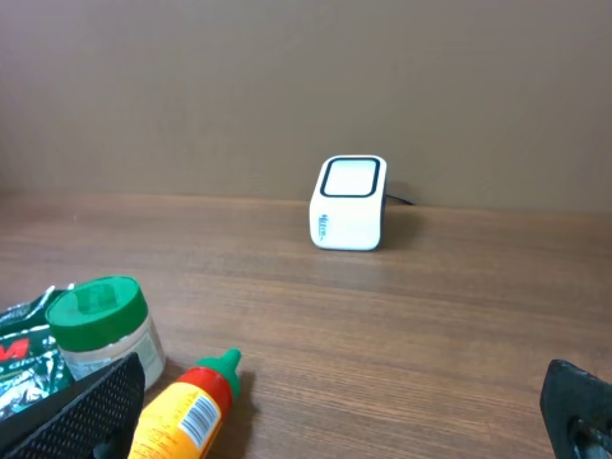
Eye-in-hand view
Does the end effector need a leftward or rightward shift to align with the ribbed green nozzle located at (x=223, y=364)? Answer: left
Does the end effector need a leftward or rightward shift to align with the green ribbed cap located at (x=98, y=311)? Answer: left
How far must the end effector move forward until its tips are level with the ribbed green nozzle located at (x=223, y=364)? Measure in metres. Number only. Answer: 0.170
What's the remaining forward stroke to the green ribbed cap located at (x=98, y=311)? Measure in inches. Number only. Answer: 6.9
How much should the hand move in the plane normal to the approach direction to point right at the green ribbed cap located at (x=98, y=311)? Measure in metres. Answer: 0.179 left; 0.109 down
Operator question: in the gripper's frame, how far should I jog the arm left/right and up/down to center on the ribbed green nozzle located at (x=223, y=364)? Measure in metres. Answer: 0.092 left; 0.153 down
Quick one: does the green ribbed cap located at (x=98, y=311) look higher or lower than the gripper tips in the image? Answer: higher
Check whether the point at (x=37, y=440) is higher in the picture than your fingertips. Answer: no
